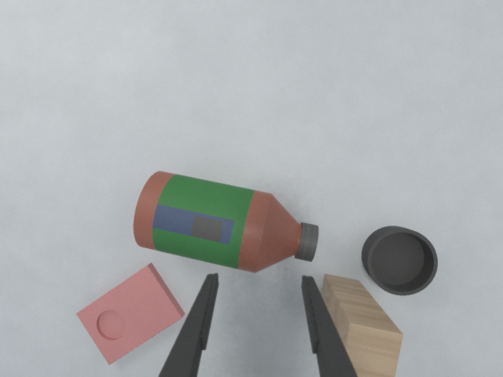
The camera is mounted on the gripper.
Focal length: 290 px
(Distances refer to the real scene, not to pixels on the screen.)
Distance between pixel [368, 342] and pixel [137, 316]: 21 centimeters
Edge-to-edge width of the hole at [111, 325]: 3 centimeters
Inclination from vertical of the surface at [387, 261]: 90 degrees
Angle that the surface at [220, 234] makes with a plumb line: 87 degrees
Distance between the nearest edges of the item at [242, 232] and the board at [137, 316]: 3 centimeters
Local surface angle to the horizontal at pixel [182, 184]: 55 degrees
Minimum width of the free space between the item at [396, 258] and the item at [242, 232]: 5 centimeters
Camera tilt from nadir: 5 degrees
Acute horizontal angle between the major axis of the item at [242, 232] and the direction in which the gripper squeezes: 11 degrees
